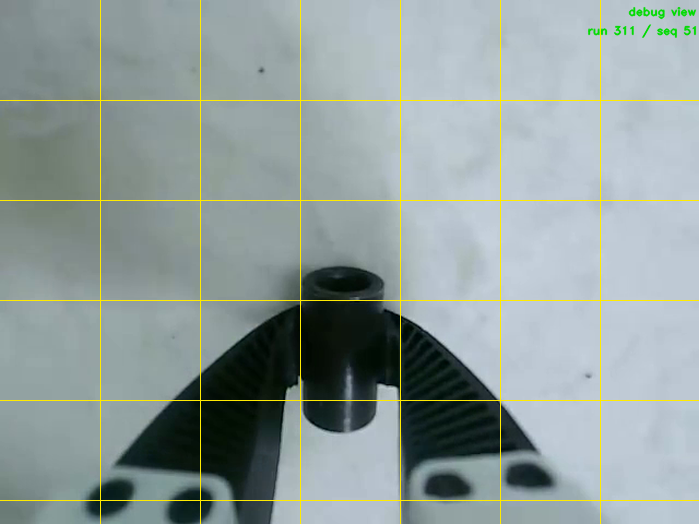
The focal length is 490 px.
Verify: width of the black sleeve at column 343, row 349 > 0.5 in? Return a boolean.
true
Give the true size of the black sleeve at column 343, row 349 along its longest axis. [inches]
1.7 in
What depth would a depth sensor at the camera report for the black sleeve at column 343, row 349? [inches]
4.6 in
